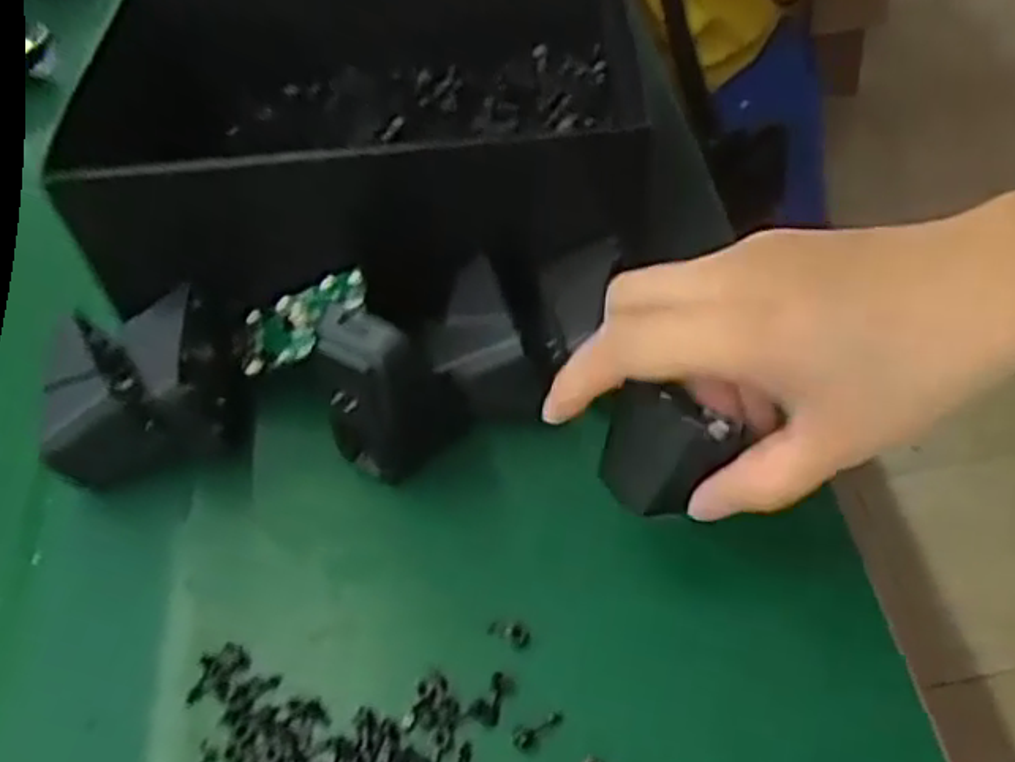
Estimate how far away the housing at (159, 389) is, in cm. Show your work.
Edge pixels: (43, 402), (253, 402)
Physical size ≈ 8.3 cm
Size in the image = 253 − 43 = 210 px
Focal length ≈ 950 px
Depth = focal length × physical size / size in the image = 950 × 8.3 / 210 = 37.5 cm
